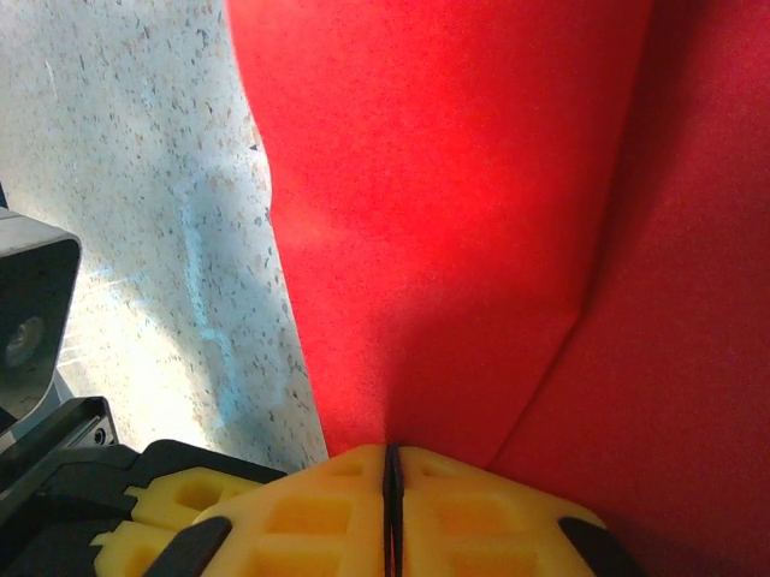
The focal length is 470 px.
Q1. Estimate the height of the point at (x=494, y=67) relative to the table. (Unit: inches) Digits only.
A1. 0.0

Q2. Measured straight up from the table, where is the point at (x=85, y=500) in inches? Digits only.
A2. 1.9

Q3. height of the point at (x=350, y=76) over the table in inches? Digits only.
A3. 0.0

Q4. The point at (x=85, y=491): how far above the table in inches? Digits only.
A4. 1.9

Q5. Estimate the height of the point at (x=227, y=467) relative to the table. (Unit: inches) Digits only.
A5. 0.7

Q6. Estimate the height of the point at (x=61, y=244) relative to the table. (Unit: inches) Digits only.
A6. 1.6

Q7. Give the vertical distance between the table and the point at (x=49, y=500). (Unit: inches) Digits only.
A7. 2.1

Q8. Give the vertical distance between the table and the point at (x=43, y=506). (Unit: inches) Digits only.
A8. 2.2

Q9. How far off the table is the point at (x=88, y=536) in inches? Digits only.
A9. 2.0

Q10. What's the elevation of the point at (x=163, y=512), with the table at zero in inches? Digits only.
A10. 1.4

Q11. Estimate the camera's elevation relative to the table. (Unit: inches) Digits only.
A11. 2.2

